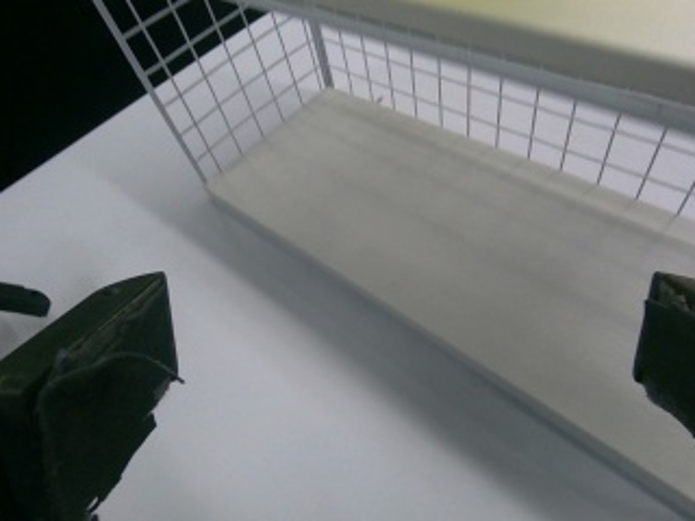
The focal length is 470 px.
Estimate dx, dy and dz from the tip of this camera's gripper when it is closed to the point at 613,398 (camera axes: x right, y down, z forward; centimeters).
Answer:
(11.8, 6.1, 11.5)

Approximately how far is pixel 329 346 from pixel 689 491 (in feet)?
0.63

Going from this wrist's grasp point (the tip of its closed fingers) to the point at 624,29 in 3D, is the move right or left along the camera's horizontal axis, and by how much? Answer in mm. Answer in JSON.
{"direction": "right", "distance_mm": 46}

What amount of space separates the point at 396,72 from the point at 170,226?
25.1 cm

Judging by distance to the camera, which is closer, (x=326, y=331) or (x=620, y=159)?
(x=326, y=331)

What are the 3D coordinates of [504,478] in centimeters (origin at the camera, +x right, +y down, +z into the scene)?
(7.8, 10.8, 23.1)

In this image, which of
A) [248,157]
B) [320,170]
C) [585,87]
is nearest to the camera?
[585,87]

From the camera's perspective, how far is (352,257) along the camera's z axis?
12.30 inches

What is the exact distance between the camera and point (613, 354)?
0.24 metres

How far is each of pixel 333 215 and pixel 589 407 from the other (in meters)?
0.20

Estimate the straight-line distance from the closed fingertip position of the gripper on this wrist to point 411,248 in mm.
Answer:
197

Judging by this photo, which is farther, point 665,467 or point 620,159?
point 620,159

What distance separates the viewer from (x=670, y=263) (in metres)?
0.26

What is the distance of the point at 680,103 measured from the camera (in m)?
0.09

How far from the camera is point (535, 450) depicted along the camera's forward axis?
0.23 m

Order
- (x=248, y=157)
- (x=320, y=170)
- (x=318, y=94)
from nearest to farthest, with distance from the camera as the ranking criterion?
(x=320, y=170)
(x=248, y=157)
(x=318, y=94)

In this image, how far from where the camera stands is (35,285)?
38.1 cm

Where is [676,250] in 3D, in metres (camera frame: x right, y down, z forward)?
(0.191, -0.006, 0.266)

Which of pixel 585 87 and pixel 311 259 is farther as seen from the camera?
pixel 311 259

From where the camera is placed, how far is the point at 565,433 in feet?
0.78

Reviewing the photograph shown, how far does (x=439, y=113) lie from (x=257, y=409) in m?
0.26

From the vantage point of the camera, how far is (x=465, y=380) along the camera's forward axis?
0.26 m

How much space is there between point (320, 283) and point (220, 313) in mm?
72

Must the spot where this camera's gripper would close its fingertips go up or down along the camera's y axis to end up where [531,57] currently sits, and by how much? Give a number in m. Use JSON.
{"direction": "up", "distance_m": 0.053}

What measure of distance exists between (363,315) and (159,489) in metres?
0.15

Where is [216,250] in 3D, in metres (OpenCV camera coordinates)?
(-0.100, -0.007, 0.363)

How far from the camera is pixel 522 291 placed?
271mm
